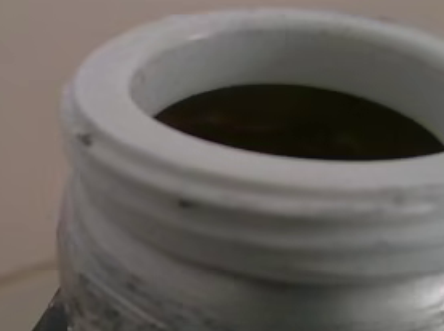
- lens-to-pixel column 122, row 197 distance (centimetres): 5
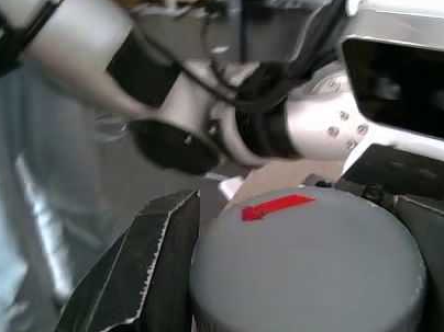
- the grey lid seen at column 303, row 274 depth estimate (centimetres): 8
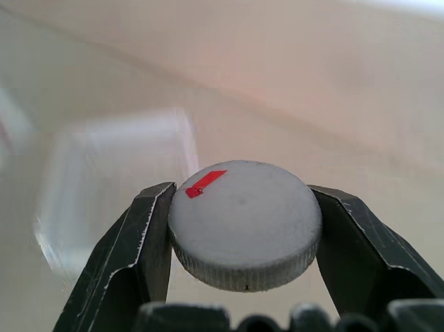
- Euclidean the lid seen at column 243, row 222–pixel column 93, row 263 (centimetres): 4
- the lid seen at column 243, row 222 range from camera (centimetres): 8
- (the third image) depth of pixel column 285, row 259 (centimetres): 7
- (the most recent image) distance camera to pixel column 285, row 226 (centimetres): 8
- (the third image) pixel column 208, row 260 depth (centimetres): 7
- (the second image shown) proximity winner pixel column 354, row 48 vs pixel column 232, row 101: pixel column 354, row 48
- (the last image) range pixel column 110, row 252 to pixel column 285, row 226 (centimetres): 5
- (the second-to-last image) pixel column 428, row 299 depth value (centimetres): 8
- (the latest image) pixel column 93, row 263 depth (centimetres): 6
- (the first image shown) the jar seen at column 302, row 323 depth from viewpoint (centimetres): 5
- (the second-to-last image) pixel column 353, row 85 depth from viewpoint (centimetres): 12
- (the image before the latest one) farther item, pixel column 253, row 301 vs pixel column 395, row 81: pixel column 395, row 81
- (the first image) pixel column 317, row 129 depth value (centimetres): 7
